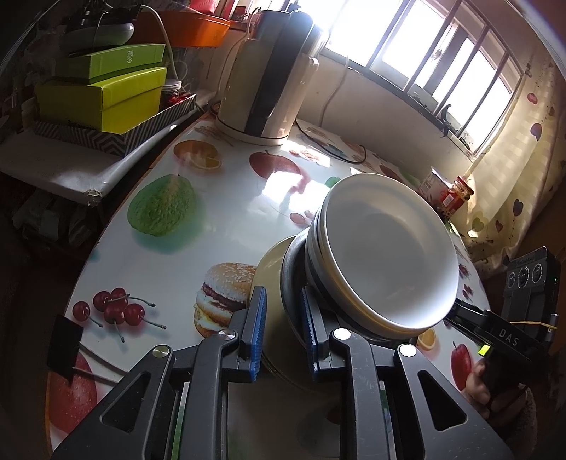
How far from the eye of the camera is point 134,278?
0.488 feet

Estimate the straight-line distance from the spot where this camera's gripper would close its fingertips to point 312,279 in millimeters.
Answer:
25

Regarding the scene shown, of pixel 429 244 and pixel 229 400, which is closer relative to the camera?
pixel 229 400

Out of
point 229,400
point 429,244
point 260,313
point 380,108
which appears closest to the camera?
point 260,313

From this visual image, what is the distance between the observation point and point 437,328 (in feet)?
0.77

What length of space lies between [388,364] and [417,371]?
1.2 cm

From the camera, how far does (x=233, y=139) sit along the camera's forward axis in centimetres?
33.1

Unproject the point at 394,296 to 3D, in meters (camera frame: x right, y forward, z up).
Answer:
(0.086, 0.145, -0.045)

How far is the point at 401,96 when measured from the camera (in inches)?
18.56

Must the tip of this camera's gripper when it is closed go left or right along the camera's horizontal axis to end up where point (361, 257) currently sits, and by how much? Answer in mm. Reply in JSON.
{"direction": "right", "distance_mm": 63}

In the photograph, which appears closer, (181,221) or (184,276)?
(184,276)

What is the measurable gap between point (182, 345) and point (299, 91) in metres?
0.37

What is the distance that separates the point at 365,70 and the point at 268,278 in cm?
61.6

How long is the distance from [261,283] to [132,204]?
16.0 centimetres

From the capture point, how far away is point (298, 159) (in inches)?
14.22

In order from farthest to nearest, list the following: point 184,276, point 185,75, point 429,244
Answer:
point 185,75, point 184,276, point 429,244

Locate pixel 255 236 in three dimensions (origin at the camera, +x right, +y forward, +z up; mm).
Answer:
(-27, 222, 1)

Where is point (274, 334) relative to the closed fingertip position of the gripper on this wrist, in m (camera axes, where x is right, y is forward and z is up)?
(-0.005, 0.005, -0.030)

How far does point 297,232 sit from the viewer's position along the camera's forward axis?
24.8 centimetres

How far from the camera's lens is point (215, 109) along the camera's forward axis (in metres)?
0.39

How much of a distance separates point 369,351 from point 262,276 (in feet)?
0.35

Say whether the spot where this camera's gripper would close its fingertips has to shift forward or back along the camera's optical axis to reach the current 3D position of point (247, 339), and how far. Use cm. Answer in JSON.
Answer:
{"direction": "back", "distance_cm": 5.5}

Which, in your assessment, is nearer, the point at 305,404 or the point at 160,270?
the point at 305,404

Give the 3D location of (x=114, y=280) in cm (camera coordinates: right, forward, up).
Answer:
(-13.9, 13.9, -3.5)

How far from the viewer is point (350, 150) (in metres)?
0.51

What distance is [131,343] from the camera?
0.12 metres

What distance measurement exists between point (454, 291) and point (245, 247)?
18.3 centimetres
